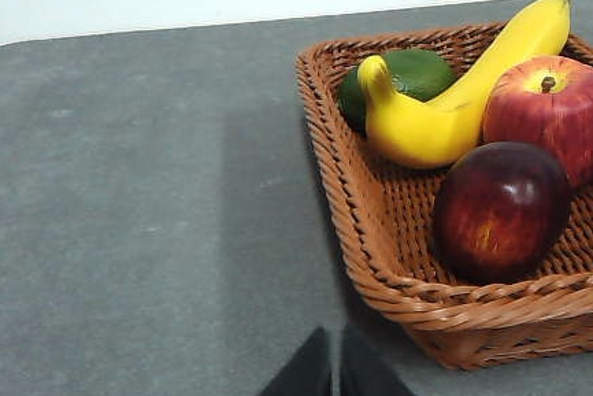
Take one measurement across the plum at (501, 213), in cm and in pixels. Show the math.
Real span: about 6.0 cm
Edge pixels: (433, 213), (569, 213)
Apparent span = 569 - 433 = 136 px
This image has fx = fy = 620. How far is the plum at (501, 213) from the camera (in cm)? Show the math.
Depth = focal length * real span / apparent span = 620 * 6.0 / 136 = 27.4 cm
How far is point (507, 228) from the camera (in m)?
0.27
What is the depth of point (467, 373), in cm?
26.4
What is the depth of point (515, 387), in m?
0.26
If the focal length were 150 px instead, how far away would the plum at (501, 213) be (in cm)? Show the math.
Depth = focal length * real span / apparent span = 150 * 6.0 / 136 = 6.6 cm
